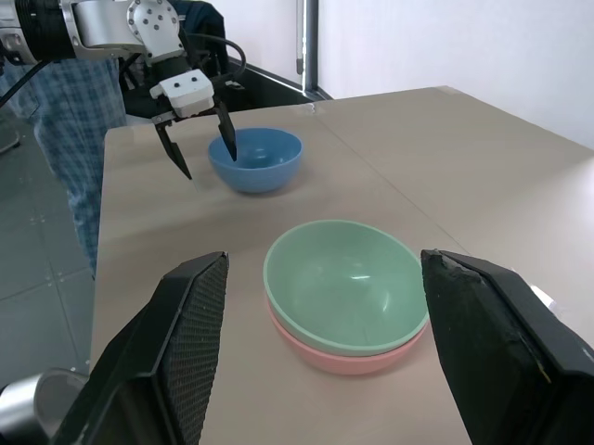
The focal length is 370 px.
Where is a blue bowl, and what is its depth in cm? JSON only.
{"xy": [269, 152], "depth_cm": 54.1}
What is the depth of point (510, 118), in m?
0.733
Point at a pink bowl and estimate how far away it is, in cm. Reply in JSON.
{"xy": [330, 363], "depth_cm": 26.5}
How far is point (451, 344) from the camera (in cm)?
8.1
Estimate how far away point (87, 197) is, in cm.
93.8
